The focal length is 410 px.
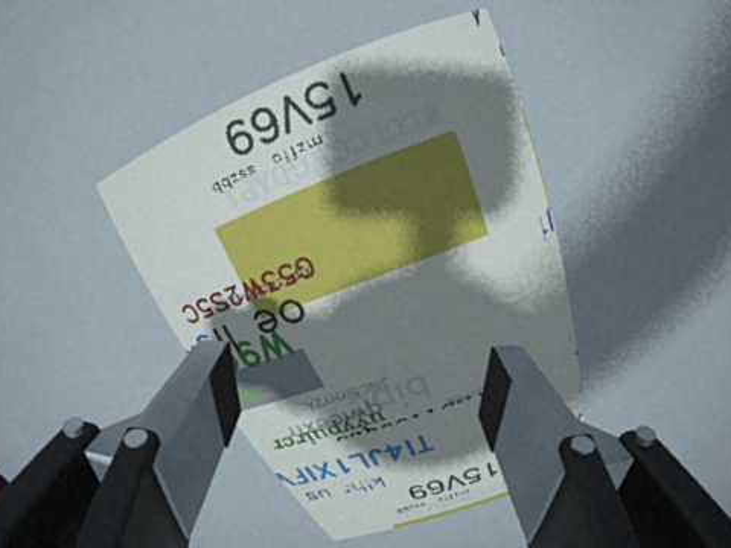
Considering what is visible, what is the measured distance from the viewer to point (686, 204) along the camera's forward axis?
13.7 cm

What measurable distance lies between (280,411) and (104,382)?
0.312ft

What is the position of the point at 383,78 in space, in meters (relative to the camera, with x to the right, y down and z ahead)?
(0.005, -0.059, 0.113)

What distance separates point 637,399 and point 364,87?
0.20m

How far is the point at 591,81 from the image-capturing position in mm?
121

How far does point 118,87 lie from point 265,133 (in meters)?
0.07

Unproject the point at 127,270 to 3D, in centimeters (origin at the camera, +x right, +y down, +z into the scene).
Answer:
(-9.7, -0.2, 14.7)

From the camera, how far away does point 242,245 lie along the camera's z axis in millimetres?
132

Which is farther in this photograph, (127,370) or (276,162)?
(127,370)

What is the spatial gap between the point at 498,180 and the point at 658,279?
0.10 metres

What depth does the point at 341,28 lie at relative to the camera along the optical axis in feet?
0.38

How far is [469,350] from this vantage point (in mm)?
148

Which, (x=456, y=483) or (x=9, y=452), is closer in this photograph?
(x=456, y=483)

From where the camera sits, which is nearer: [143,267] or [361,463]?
[143,267]

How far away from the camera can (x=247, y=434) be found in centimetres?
16.3

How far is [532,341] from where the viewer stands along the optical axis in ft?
0.48

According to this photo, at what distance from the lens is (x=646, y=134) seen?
0.416 ft
